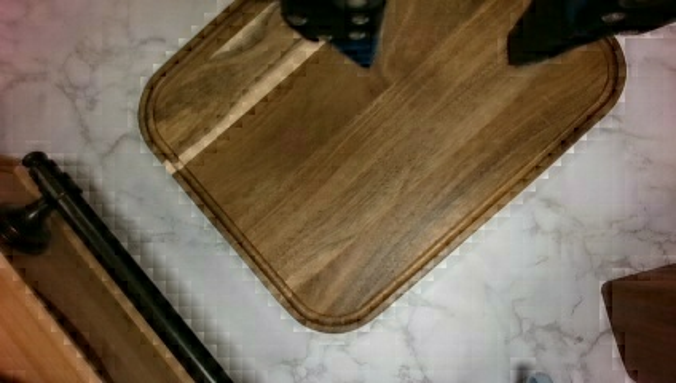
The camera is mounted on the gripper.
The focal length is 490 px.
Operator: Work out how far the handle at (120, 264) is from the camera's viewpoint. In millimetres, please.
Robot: 382
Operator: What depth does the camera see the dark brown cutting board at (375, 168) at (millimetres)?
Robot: 455
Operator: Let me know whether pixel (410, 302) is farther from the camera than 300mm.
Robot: yes
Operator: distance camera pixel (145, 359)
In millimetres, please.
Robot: 413
